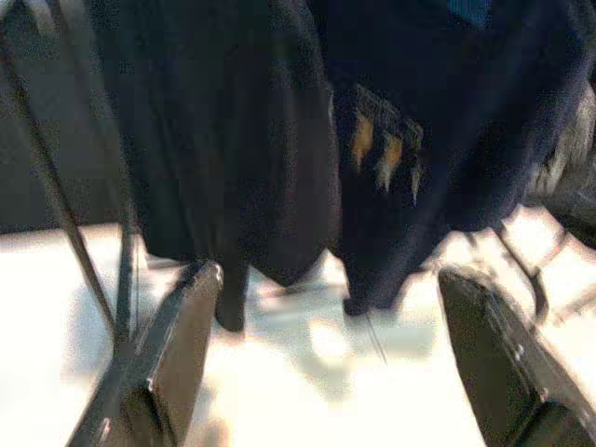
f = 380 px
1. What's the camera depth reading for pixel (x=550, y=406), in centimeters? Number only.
6.3
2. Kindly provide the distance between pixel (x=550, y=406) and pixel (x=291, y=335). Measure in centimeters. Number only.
80.5
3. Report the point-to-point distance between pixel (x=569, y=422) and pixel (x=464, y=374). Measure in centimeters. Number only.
3.1
